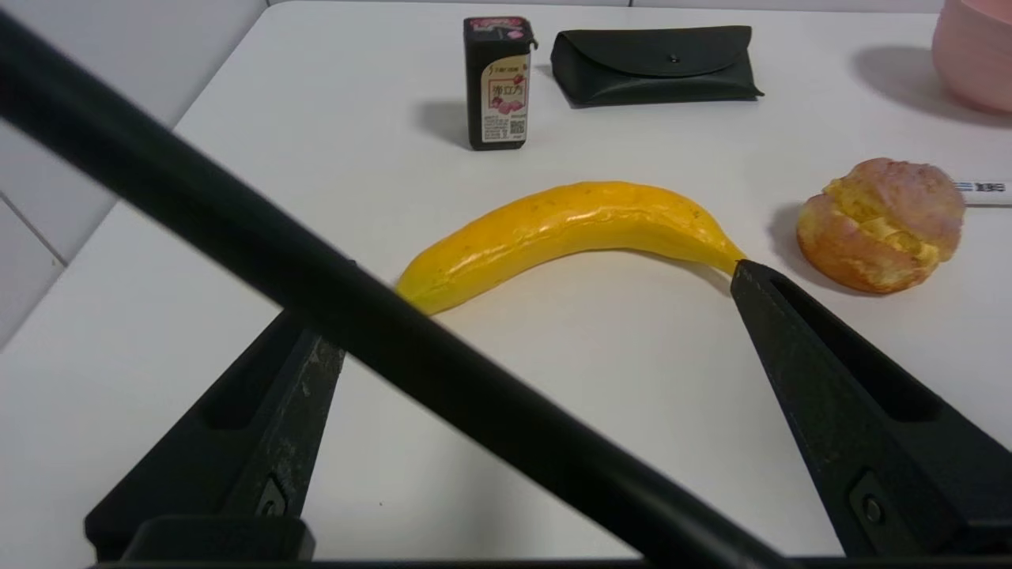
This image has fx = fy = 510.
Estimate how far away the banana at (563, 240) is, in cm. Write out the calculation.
Physical span ~ 16.9 cm
Edge pixels: (411, 262), (715, 220)
Apparent span = sqrt((715 - 411)**2 + (262 - 220)**2) = 307 px
Depth = focal length * physical span / apparent span = 510 * 16.9 / 307 = 28.1 cm
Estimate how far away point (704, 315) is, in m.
0.274
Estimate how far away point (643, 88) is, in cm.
40.8
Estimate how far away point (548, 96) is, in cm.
42.9
